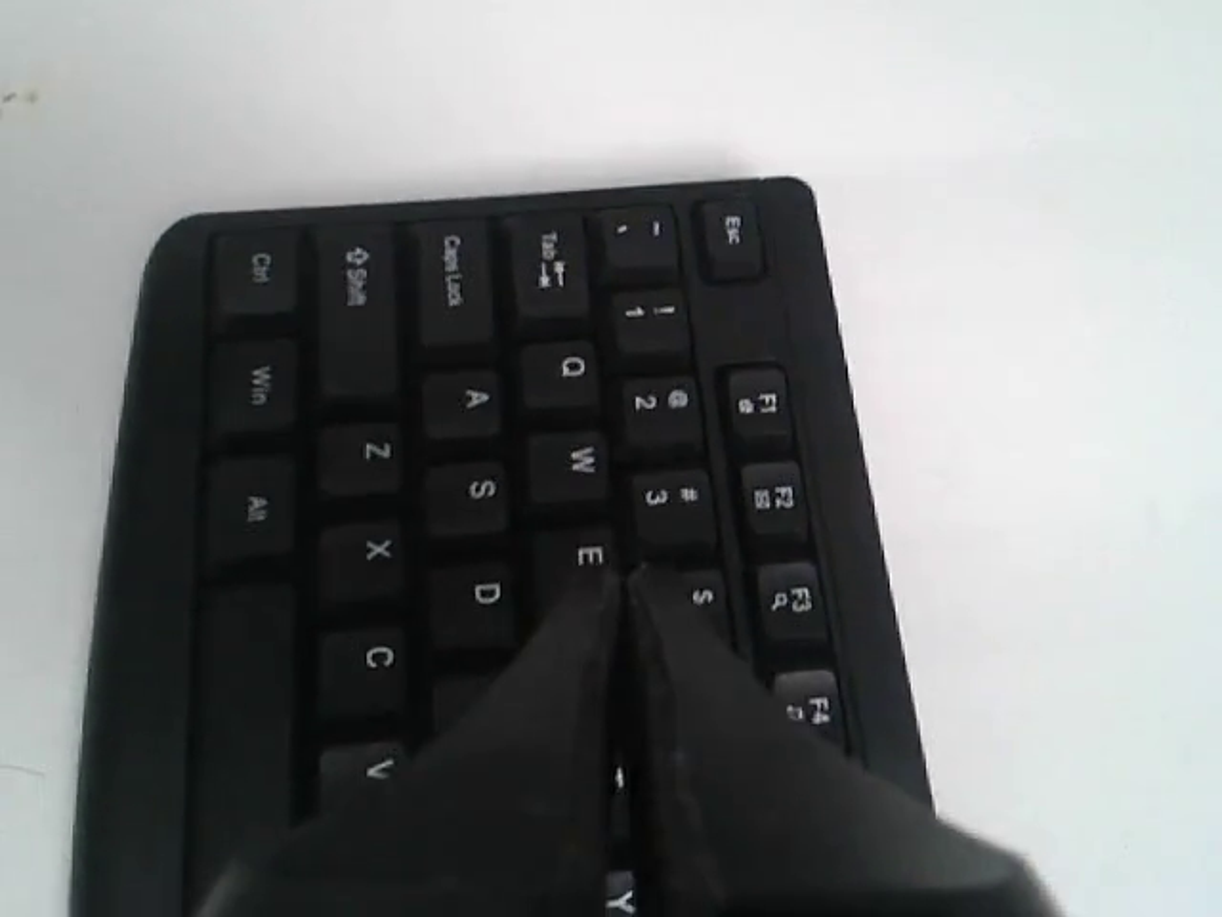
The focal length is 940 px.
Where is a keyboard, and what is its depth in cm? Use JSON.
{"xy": [405, 411], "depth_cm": 18.1}
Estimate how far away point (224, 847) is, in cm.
15.6
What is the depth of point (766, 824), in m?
0.061
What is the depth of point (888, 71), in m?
0.233
